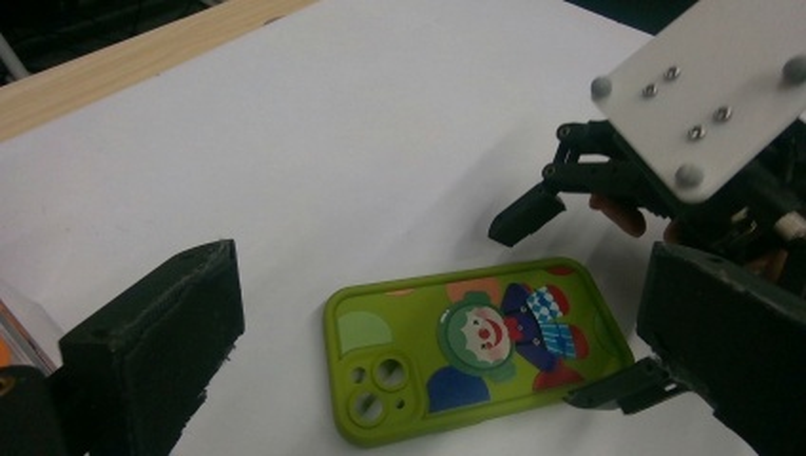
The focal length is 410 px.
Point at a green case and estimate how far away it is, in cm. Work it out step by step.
Position in the image: (466, 346)
Edge pixels: (329, 374), (609, 311)
Apparent span = sqrt((609 - 329)^2 + (374 - 311)^2) = 287 px
Physical span: about 15.1 cm
Distance = focal length * physical span / apparent span = 410 * 15.1 / 287 = 21.6 cm
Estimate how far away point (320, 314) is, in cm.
21.9
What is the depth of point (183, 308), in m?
0.07
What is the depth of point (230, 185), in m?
0.26
